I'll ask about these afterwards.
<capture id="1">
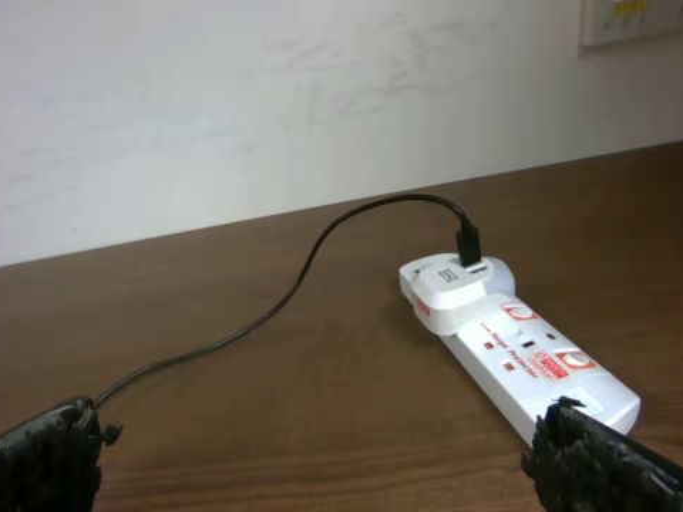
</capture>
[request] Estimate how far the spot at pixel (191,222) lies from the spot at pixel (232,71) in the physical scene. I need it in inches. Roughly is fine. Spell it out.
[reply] eight inches
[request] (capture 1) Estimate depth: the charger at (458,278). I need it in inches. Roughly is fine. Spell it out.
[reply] thirteen inches
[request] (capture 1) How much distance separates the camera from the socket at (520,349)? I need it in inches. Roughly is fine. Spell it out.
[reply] twelve inches
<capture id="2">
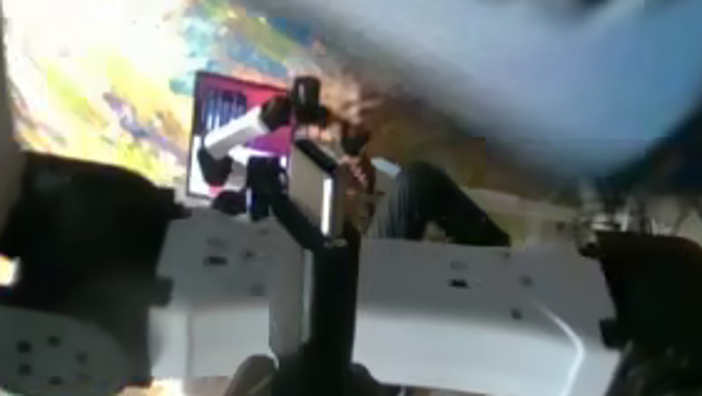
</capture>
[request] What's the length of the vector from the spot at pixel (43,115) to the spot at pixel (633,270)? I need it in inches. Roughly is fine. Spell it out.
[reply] one hundred six inches
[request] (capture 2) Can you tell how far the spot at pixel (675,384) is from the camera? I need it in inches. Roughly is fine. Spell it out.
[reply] fourteen inches
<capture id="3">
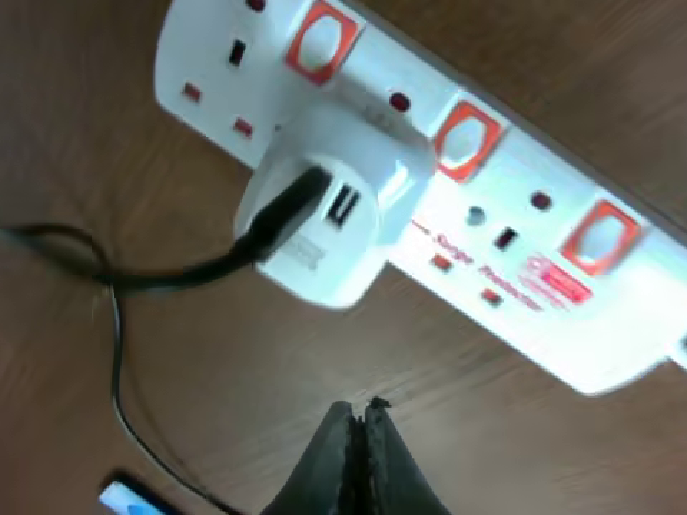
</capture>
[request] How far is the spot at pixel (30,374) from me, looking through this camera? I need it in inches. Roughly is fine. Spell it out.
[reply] fifteen inches
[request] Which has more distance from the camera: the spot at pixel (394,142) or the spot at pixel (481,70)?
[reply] the spot at pixel (481,70)
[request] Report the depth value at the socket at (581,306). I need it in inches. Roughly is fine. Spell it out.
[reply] six inches
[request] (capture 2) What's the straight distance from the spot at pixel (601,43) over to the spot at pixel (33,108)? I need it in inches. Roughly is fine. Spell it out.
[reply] one hundred seventeen inches
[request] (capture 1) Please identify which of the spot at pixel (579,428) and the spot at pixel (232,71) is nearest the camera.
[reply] the spot at pixel (579,428)
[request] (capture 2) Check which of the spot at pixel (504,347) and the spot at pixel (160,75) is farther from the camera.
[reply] the spot at pixel (160,75)
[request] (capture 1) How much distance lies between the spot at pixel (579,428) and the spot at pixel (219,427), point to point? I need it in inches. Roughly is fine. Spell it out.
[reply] eleven inches
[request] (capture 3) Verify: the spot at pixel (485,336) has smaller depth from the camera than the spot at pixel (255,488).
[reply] yes
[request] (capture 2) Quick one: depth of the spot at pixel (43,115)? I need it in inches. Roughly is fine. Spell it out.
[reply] one hundred nine inches
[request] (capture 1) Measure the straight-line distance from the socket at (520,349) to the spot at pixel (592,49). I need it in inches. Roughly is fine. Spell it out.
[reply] seventeen inches
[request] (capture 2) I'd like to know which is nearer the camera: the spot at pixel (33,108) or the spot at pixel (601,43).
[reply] the spot at pixel (601,43)
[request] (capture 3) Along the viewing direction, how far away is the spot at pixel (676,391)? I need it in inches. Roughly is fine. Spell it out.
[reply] eight inches
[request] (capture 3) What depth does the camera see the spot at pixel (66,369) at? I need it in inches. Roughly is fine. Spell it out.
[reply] fourteen inches
